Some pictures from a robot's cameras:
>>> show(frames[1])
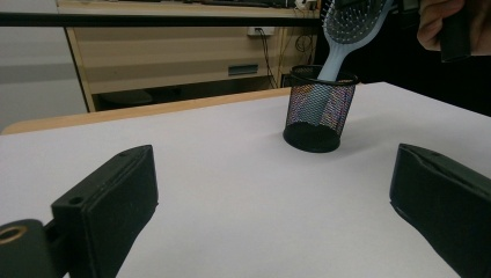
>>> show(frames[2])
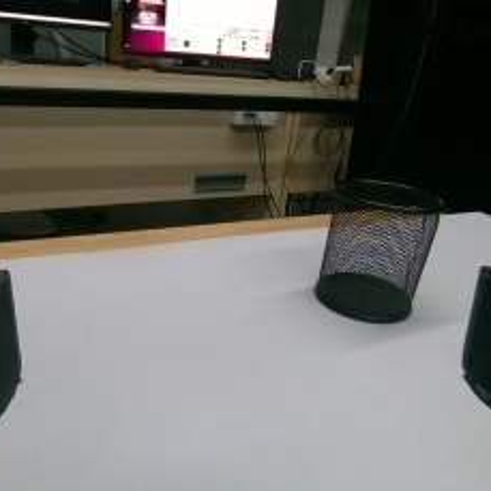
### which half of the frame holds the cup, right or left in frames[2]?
right

